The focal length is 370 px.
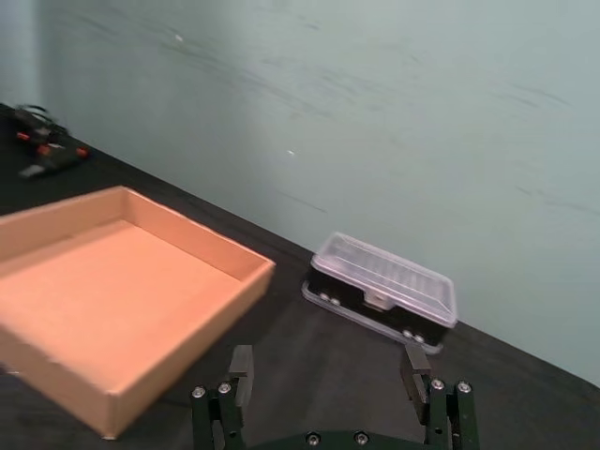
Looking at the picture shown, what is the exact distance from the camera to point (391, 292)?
37.5 centimetres

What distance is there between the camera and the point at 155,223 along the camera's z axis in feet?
1.361

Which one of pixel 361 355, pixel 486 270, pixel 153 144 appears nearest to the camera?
pixel 361 355

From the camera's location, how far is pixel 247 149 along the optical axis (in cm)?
79.2

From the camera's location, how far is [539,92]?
56.1cm

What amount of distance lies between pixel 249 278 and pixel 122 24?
2.576ft

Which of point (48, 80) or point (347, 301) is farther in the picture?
point (48, 80)

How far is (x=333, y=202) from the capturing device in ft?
2.468

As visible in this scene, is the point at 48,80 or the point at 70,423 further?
the point at 48,80

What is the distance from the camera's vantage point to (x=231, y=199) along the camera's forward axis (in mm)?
851

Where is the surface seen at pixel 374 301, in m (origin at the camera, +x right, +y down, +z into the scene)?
(0.077, 0.077, 0.376)

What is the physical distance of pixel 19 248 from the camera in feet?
1.069

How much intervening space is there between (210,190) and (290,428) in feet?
2.225

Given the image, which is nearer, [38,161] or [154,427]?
[154,427]

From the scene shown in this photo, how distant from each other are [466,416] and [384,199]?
60.5 cm

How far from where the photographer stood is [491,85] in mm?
583

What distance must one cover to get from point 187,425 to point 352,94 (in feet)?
1.951

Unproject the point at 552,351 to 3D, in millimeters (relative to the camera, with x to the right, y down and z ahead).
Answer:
(467, 231, 674)

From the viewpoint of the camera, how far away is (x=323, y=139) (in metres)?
0.720

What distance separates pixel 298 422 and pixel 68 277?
9.14 inches

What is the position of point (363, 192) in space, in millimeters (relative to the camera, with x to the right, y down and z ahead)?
(125, -65, 721)

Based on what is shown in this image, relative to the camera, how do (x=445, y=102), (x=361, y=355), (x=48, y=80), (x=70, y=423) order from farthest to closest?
(x=48, y=80)
(x=445, y=102)
(x=361, y=355)
(x=70, y=423)

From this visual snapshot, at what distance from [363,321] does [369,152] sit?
391mm
